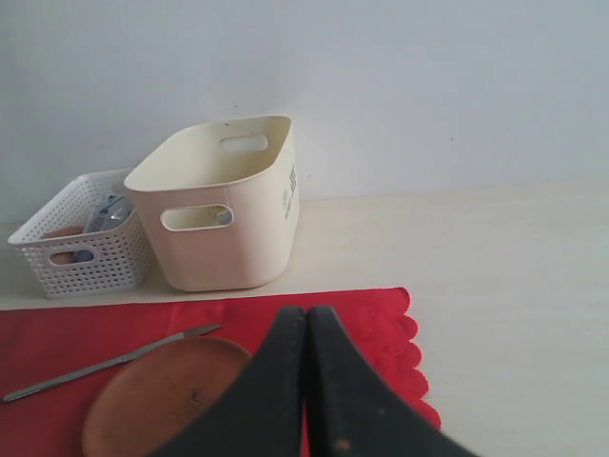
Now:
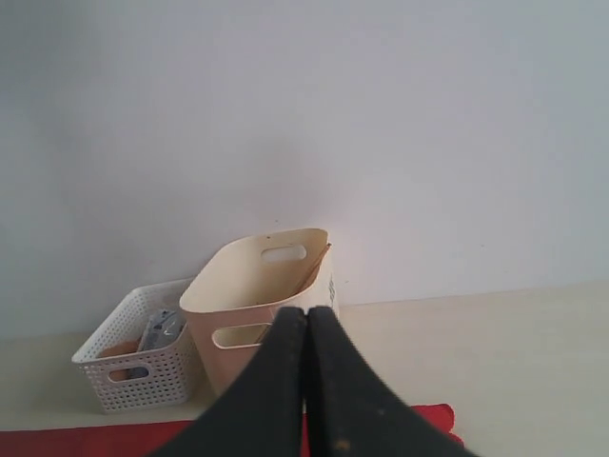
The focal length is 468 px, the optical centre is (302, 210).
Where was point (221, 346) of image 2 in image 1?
[171, 228]
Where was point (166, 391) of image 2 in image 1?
[114, 276]
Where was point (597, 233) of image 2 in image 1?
[569, 130]
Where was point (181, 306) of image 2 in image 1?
[126, 185]
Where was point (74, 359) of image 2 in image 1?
[10, 240]
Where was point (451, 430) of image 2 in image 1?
[406, 314]
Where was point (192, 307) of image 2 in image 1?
[138, 186]
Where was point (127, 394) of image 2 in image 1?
[71, 278]
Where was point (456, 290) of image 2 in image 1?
[420, 187]
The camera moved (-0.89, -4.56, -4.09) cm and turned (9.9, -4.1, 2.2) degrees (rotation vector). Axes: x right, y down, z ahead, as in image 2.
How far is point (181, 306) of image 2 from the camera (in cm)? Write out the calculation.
In image 1: (126, 185)
Lens distortion: small
Without the rotation = (126, 185) rotated by (-9.9, 4.1, -2.2) degrees = (163, 272)
Parallax in y = 272 - 306 = -34 px
Pixels from centre = 272 - 210 = 62 px
Depth = (focal length * move down - pixels from centre * move ahead) / parallax = (468 * (-4.56) - 62 * (-4.09)) / (-34) = (-2134.08 - (-253.58)) / (-34) = -1880.5 / (-34) = 55.3 cm
